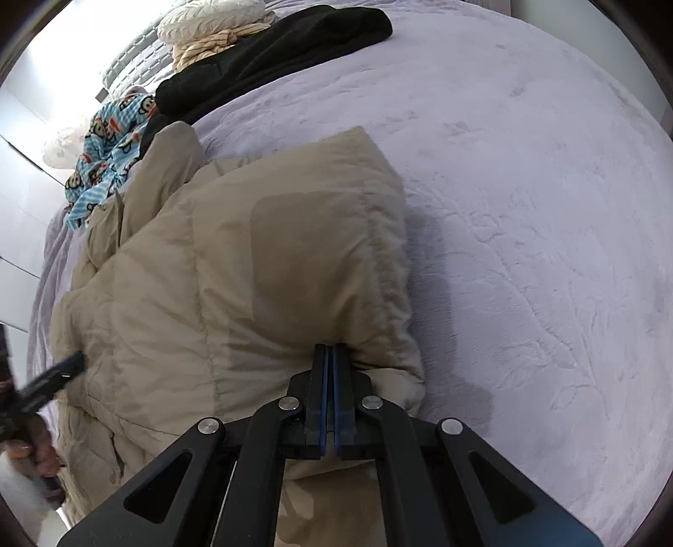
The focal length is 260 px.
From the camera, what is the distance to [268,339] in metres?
0.107

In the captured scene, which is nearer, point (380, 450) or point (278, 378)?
point (380, 450)

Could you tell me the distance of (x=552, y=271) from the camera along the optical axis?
92 mm

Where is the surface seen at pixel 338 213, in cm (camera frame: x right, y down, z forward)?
(0.3, -2.9, 9.8)

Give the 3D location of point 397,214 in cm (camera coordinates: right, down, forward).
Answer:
(2.8, -3.1, 10.4)

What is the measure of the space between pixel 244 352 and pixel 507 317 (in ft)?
0.387

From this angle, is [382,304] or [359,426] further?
[382,304]

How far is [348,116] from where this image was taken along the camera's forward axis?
0.603 ft

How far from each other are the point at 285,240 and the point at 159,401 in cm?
11.0

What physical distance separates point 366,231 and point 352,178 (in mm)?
26

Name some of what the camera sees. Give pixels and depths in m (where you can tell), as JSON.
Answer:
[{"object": "jacket", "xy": [234, 269], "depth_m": 0.107}, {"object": "cream striped cloth", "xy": [210, 45]}, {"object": "lilac plush cover", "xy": [526, 211], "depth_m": 0.106}, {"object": "white cushion", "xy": [210, 19]}]

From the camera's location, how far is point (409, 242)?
12.4cm

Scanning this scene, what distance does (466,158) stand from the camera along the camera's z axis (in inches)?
5.15

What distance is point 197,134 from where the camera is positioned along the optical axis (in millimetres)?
270

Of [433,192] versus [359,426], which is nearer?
[359,426]

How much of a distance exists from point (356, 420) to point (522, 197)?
0.462 feet

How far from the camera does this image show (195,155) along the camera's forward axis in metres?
0.194

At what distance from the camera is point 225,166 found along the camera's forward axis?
177mm
